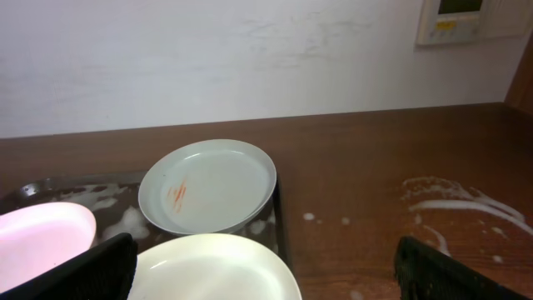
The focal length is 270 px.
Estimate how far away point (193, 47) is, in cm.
54.9
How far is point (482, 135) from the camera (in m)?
0.495
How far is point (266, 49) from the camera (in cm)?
55.4
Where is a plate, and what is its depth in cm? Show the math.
Pixel: (206, 190)
Endpoints: (139, 191), (275, 183)
Size in pixels = sqrt((275 - 139)**2 + (191 - 183)**2) = 136 px
Real size ~ 18.4 cm
Distance = focal length * real size / size in pixels = 270 * 18.4 / 136 = 36.5 cm
